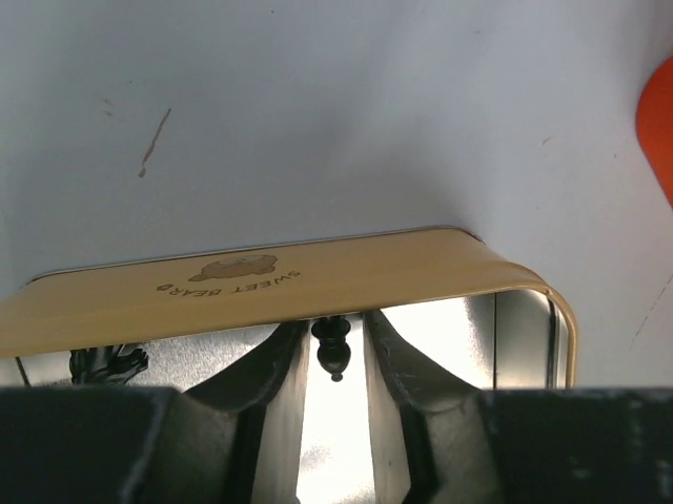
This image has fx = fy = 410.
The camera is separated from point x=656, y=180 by 15.4 cm.
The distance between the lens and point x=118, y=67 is 13.1 cm.
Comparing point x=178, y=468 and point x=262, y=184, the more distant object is point x=262, y=184.
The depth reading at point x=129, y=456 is 3.3 cm.
